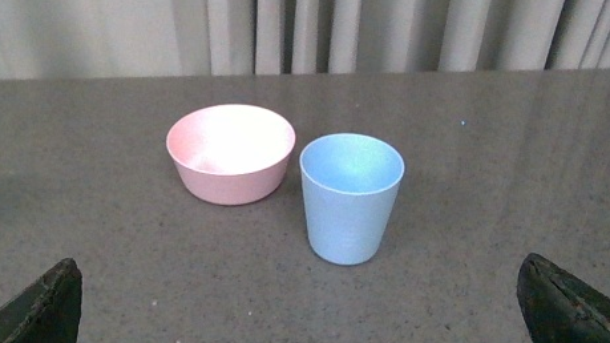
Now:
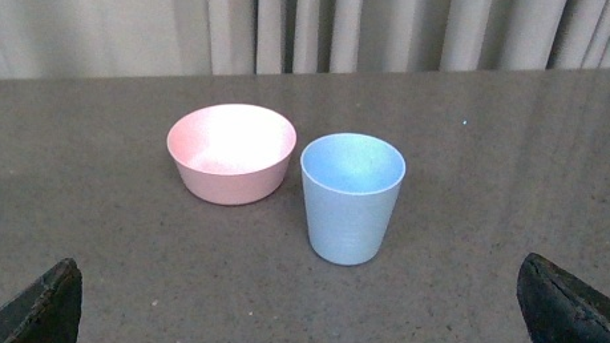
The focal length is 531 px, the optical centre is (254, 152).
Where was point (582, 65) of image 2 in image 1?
[581, 66]
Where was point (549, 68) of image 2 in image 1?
[548, 68]
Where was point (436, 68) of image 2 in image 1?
[435, 68]
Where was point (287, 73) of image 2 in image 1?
[286, 74]
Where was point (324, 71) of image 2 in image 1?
[323, 71]
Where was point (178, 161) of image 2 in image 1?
[177, 161]
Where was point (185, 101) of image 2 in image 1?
[184, 102]
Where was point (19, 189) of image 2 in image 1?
[18, 189]
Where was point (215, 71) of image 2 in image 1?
[215, 71]
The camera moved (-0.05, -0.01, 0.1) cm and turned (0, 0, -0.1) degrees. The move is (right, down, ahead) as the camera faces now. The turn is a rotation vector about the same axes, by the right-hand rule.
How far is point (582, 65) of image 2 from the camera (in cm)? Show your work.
In image 1: (581, 66)
Lens distortion: small
With the camera's turn undone = (581, 66) rotated by (0, 0, 0.1) degrees = (581, 67)
Disparity in y = 67 − 65 = 2 px, too small to triangulate
Depth by eye ≈ 71.7 cm
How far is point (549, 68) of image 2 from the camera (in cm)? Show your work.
In image 1: (548, 68)
Lens distortion: small
With the camera's turn undone = (548, 68) rotated by (0, 0, 0.1) degrees = (548, 69)
Disparity in x = 548 − 549 = -1 px, too small to triangulate
Depth by eye ≈ 74.0 cm
